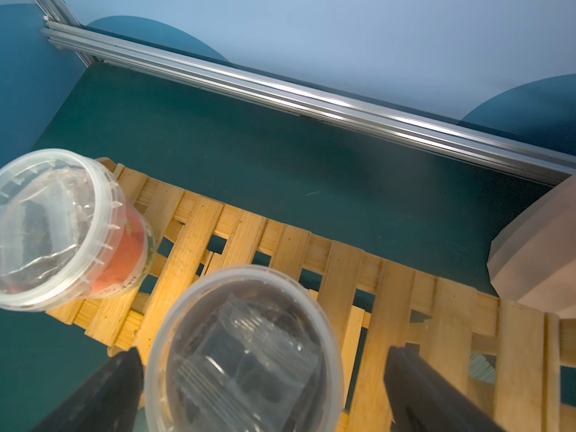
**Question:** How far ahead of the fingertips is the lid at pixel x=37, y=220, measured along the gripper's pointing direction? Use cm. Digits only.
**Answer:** 4.7

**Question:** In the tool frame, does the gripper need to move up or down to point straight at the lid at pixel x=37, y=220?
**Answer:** up

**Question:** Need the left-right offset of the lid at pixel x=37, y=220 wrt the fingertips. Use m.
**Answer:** left: 0.101

